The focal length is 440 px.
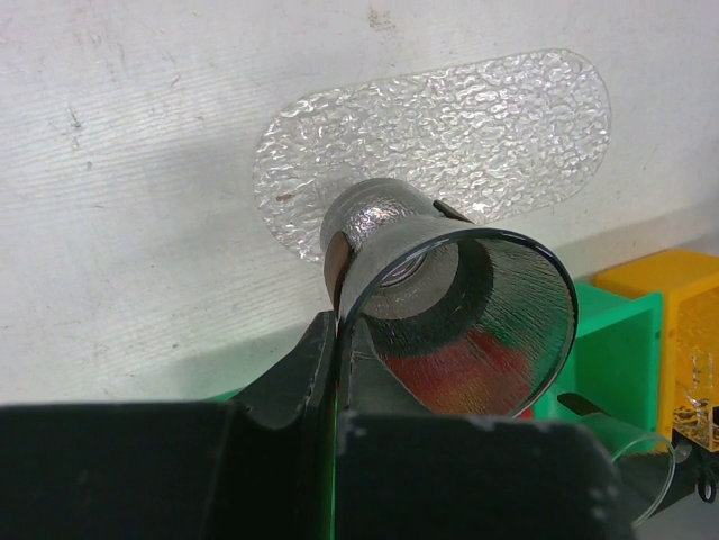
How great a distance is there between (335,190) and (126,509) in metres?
0.284

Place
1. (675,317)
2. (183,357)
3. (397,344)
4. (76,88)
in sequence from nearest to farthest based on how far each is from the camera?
(397,344), (76,88), (183,357), (675,317)

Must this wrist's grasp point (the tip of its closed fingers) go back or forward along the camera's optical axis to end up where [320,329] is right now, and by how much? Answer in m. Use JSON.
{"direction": "back", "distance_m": 0.022}

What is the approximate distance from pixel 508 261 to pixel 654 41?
0.331 m

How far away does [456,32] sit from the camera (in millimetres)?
303

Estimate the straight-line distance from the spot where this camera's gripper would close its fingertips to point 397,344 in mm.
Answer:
45

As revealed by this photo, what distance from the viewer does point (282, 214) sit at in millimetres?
296

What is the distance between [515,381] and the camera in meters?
0.161

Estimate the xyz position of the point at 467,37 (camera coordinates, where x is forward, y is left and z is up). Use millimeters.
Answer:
(306, -77, 166)

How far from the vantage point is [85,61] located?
0.240 m

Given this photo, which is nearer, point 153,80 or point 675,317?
point 153,80

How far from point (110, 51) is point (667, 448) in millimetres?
458

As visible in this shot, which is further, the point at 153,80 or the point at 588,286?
the point at 588,286

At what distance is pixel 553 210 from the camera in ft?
1.209

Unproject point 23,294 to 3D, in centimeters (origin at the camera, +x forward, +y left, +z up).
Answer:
(25.9, 19.8, -1.1)

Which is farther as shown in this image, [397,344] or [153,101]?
[153,101]

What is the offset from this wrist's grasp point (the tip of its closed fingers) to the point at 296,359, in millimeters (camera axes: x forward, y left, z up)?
(-47, 9, -2)

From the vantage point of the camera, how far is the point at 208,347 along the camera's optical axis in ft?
0.997

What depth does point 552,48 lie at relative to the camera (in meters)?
0.329

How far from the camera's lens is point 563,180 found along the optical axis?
36.4 cm

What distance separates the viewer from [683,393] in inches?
17.18

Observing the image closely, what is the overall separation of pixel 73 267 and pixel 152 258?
44 millimetres

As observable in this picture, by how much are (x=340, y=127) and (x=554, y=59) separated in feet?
0.583

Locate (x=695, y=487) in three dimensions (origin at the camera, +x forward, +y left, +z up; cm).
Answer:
(55.0, -42.6, -26.7)

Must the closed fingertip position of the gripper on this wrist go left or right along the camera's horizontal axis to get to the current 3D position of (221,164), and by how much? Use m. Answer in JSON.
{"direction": "left", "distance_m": 0.080}

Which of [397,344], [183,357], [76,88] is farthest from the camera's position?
[183,357]

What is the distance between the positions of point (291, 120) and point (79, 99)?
11.9cm
